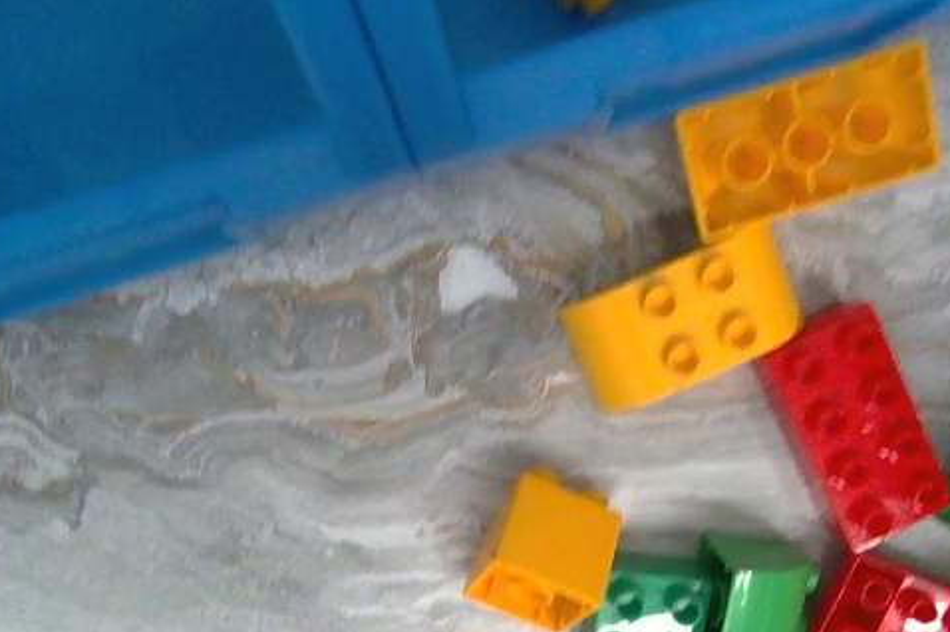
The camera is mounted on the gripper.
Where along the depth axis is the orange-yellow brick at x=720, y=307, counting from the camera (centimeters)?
From where the picture was taken, the orange-yellow brick at x=720, y=307 is about 20.2 cm away.
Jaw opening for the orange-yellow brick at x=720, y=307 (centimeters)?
Edge to edge, the orange-yellow brick at x=720, y=307 spans 3.1 cm.
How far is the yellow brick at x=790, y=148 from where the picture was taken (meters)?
Seen from the camera, the yellow brick at x=790, y=148 lies at a depth of 0.196 m.
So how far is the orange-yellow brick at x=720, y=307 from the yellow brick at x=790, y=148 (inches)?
The Euclidean distance from the orange-yellow brick at x=720, y=307 to the yellow brick at x=790, y=148 measures 1.7 in.
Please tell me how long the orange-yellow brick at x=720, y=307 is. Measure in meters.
The overall length of the orange-yellow brick at x=720, y=307 works out to 0.059 m.
